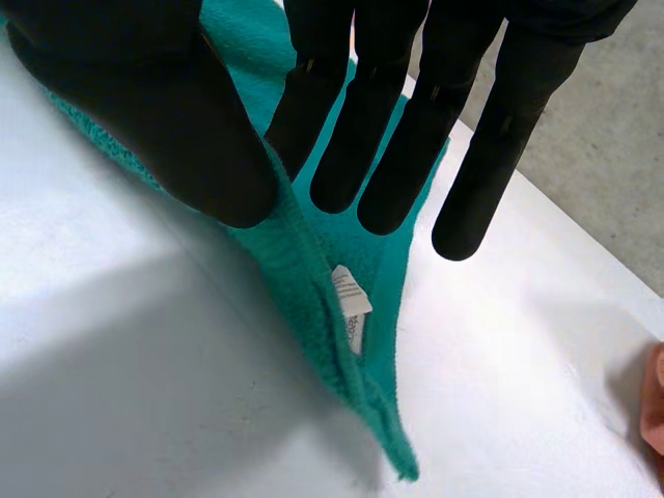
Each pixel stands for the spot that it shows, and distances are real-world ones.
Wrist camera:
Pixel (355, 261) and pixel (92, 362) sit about 12.7 cm from each other.
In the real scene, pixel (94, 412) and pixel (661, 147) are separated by 64.4 cm, point to point.
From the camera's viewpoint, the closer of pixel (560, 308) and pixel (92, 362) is pixel (92, 362).
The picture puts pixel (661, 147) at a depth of 50.6 cm.
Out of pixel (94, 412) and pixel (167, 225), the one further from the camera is pixel (167, 225).
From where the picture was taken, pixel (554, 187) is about 58.8 cm away.
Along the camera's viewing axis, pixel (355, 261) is 21.3 cm out.
